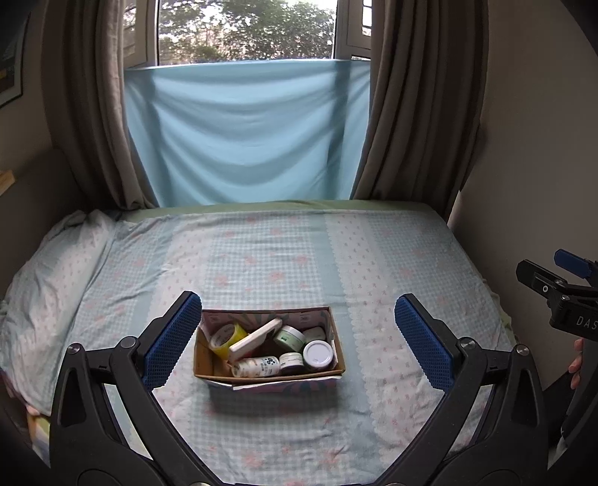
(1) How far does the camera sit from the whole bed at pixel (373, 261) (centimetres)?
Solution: I'd estimate 83.9 cm.
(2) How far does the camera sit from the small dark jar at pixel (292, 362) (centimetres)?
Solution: I'd estimate 49.5 cm.
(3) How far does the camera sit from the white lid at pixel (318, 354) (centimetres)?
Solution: I'd estimate 51.3 cm.
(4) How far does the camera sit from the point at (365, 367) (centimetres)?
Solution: I'd estimate 54.3 cm.
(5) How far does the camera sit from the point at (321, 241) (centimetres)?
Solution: I'd estimate 90.7 cm.
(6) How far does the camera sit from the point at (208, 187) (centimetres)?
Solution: I'd estimate 109.5 cm.
